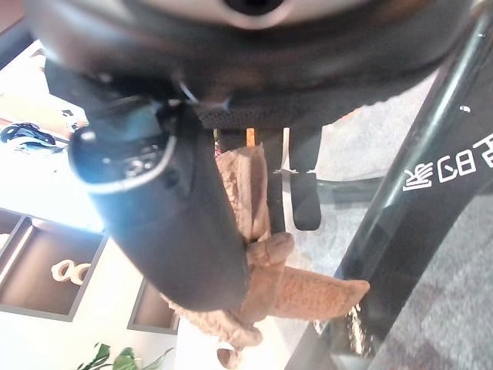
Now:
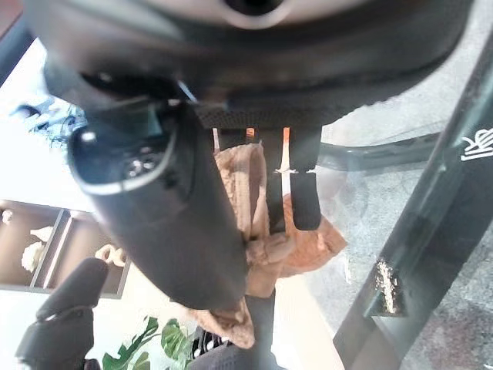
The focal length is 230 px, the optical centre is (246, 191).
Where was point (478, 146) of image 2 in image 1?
[417, 178]
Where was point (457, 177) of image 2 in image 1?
[400, 206]
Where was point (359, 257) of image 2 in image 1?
hidden
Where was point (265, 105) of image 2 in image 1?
on the gripper
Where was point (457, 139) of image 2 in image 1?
[401, 172]
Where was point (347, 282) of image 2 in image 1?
hidden
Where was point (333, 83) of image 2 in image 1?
on the gripper
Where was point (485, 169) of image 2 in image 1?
[423, 200]
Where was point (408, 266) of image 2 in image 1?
hidden
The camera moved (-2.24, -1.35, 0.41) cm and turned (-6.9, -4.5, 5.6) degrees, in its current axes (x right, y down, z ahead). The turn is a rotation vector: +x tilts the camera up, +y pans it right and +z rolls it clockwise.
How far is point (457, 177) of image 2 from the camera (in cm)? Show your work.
In image 1: (400, 206)
Lens distortion: small
Without the rotation = (400, 206) rotated by (6.9, 4.5, -5.6) degrees = (428, 161)
Parallax in x = 428 - 457 = -29 px
Pixels from centre = 428 - 246 = 182 px
Depth = (focal length * move right - pixels from centre * move ahead) / parallax = (230 * (-2.24) - 182 * 0.41) / (-29) = (-515.2 - 74.62) / (-29) = -589.82 / (-29) = 20.3 cm
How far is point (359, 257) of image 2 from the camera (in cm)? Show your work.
In image 1: hidden, so can't triangulate
Depth ~ 68.1 cm
